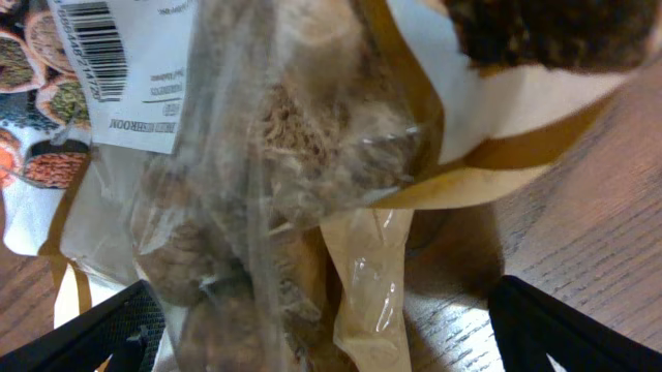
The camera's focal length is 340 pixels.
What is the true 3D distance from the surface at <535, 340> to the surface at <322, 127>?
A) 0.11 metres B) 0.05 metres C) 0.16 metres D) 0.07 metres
D
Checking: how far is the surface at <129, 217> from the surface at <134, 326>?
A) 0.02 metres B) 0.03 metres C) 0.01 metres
B
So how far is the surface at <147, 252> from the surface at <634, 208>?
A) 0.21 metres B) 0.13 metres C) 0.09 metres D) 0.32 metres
B
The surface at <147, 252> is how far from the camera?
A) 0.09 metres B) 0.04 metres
A
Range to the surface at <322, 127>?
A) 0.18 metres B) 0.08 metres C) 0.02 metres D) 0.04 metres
B
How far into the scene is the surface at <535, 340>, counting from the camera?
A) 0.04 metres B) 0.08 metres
B
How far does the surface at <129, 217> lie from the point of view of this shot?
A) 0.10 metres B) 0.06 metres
A
